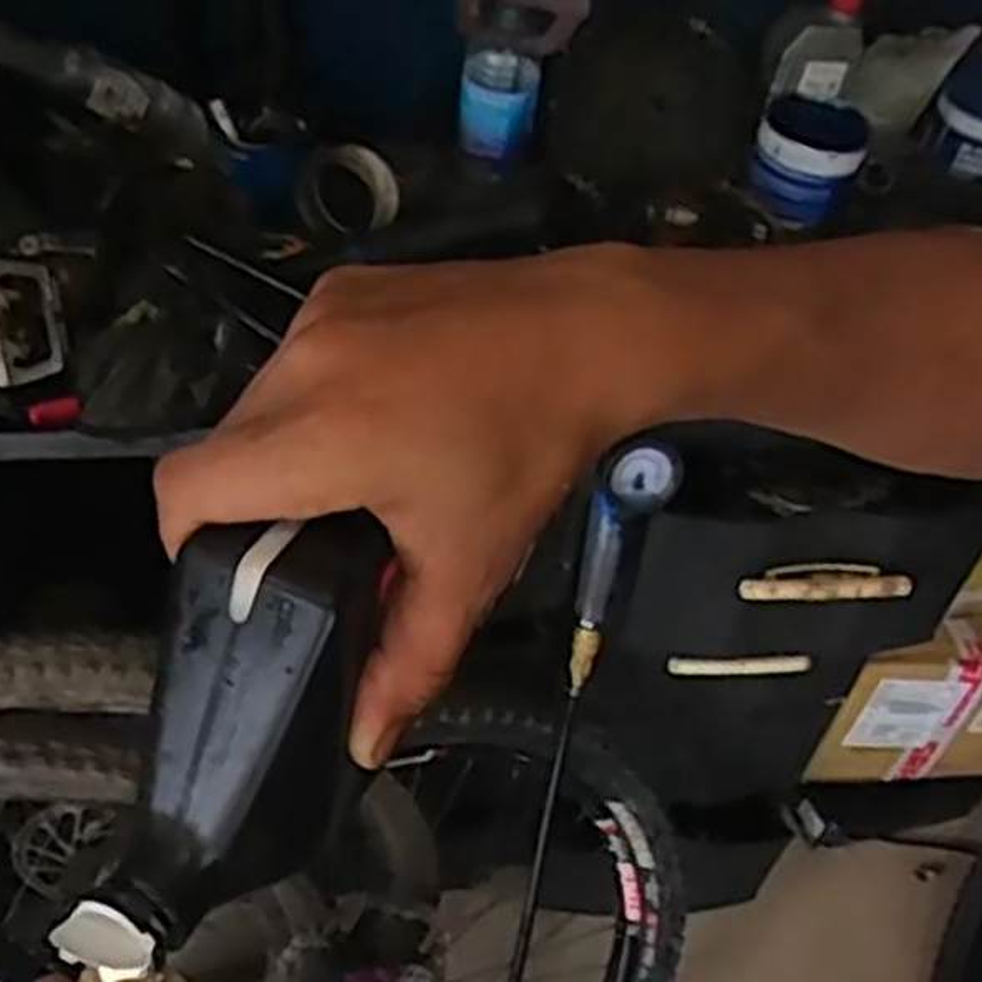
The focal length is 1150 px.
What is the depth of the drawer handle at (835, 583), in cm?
95.3
